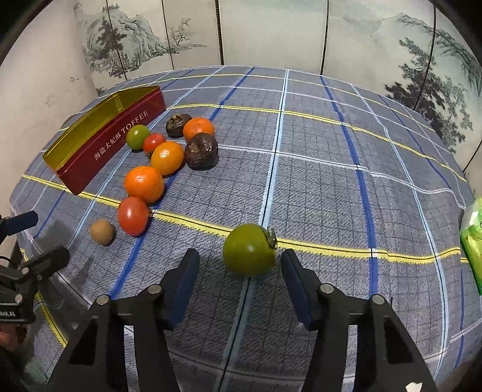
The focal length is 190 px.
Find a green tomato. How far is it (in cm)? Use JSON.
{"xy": [250, 247], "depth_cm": 11.1}
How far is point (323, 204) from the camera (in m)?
0.164
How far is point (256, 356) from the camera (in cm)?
9.4
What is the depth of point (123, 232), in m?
0.156
